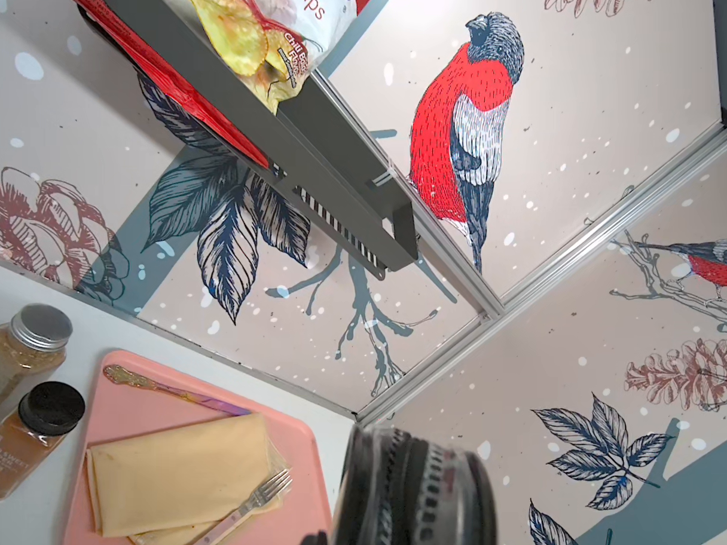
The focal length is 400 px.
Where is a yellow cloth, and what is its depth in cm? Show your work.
Location: (172, 478)
Opposite edges: (172, 429), (189, 526)
Span in pixels = √((189 - 172)² + (526 - 429)²) = 98 px
Real span ≈ 11.4 cm
Distance from the camera = focal length · real span / span in pixels = 400 · 11.4 / 98 = 46.5 cm
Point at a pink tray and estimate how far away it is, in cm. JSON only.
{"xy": [128, 411], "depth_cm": 50.1}
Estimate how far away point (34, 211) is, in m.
0.503
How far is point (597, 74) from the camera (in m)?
0.646
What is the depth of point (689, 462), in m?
0.615
